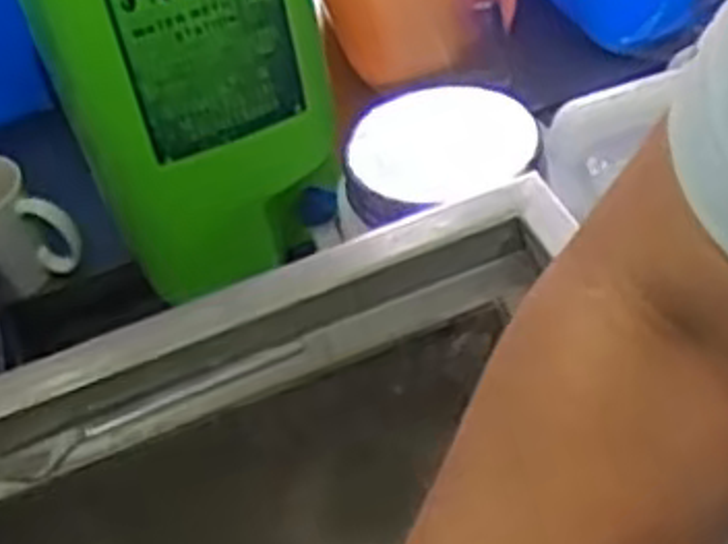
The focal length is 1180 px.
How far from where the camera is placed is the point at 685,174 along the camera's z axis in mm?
317

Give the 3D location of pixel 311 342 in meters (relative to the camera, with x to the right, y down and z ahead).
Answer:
(-0.026, 0.035, 0.611)

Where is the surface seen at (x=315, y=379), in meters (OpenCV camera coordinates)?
(-0.024, 0.054, 0.611)

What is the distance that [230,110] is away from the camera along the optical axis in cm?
80.5

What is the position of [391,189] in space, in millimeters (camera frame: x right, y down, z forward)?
(16, -48, 677)

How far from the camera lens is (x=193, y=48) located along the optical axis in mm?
764

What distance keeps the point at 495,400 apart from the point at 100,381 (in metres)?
0.285

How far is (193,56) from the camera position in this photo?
0.769 metres

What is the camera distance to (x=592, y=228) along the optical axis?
36.2 centimetres

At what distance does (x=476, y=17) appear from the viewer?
1074mm

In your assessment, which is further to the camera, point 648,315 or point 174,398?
point 174,398

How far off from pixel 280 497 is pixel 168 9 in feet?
1.368

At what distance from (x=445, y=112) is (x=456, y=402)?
0.179m

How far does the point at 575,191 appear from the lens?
0.753 m

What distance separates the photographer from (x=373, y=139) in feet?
2.322

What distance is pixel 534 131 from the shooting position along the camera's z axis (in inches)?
27.20

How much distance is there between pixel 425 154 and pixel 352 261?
0.110 metres

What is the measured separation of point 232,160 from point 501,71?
0.371 m

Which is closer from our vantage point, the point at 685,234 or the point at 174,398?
the point at 685,234

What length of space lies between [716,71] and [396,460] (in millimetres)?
473
